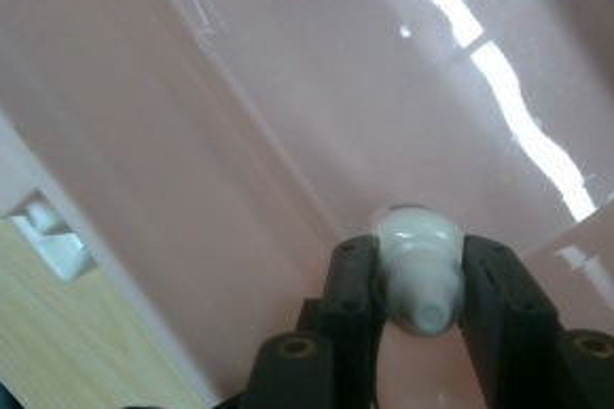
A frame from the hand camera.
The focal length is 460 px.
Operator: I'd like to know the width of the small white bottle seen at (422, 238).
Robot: 18 mm
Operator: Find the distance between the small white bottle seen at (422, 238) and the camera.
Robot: 103 mm
